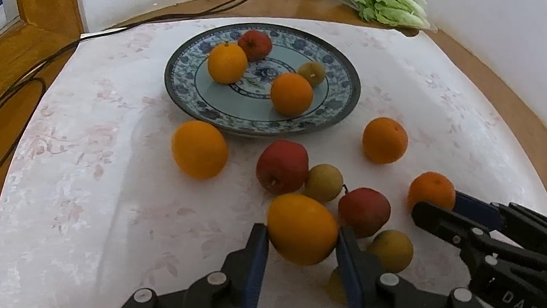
<question>Need to know the nearer one: the blue patterned plate seen at [335, 105] or the table seen at [87, 215].</question>
<answer>table</answer>
<question>Determine the physical width of the yellow-orange orange seen at [302, 235]. Give it in cm.</question>
<answer>3.5</answer>
<question>What's the depth to the yellow-orange orange seen at [302, 235] in cm?</question>
<answer>10.4</answer>
<question>the depth at the apple seen at [254, 45] in cm?</question>
<answer>20.5</answer>
